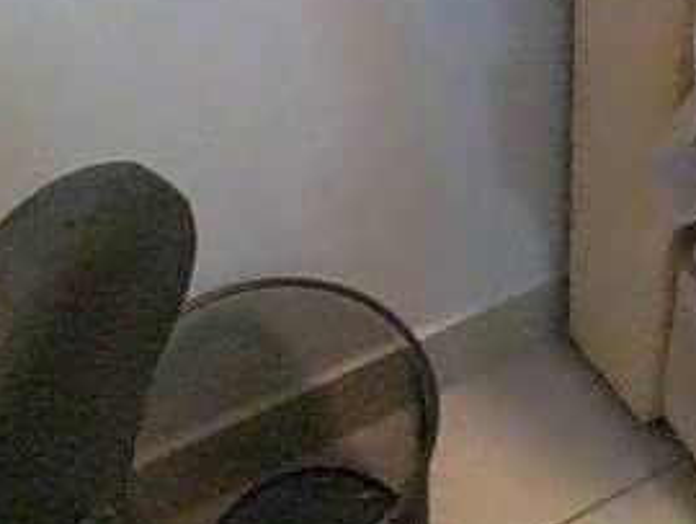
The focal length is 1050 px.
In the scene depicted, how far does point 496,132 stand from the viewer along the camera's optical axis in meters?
0.859

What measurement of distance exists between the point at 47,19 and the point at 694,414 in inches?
24.71

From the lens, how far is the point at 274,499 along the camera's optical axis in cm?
96.3

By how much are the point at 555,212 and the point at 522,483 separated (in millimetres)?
252

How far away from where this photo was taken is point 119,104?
727 millimetres

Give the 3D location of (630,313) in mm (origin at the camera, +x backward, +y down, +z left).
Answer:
(-935, 46, -254)

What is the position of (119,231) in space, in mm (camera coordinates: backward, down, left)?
(-89, -3, 19)

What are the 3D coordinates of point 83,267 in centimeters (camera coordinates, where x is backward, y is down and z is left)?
(-8.2, 0.0, 2.0)

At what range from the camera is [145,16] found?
0.694m

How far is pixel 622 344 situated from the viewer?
973 millimetres

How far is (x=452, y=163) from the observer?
86.3 centimetres

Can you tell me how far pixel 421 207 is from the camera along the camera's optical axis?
2.887 ft

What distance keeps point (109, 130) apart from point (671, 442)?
1.942 feet

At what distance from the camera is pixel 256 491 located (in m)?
0.968

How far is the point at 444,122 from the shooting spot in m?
0.835
